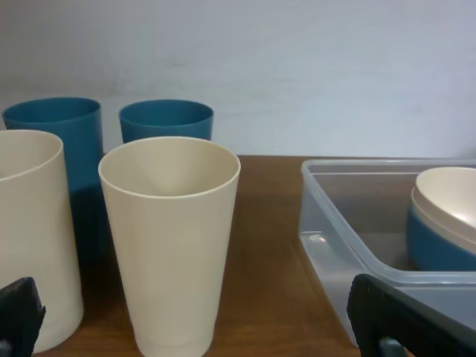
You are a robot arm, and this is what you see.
If you stood in front of the camera facing into its lens, which hand would be on the side of the blue bowl at (436,254): left or right? Answer: left
Going by the picture, should the container at (357,191) be shifted right or left to make it more off-centre? Answer: right
